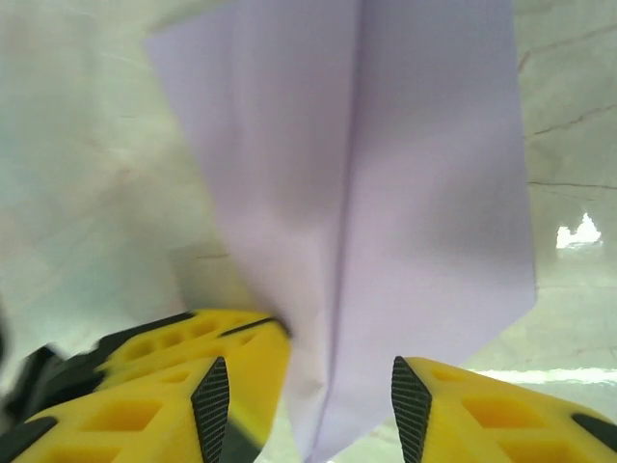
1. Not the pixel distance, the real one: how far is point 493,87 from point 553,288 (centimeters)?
Somewhere around 5.7cm.
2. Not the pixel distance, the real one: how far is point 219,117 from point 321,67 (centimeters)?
Somewhere around 3.8cm.
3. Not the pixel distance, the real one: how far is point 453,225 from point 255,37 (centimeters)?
Somewhere around 7.5cm.
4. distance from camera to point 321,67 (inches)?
Approximately 3.9in.
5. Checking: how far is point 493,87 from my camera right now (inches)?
Roughly 3.4in from the viewpoint.
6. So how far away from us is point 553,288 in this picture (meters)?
0.103m, roughly.
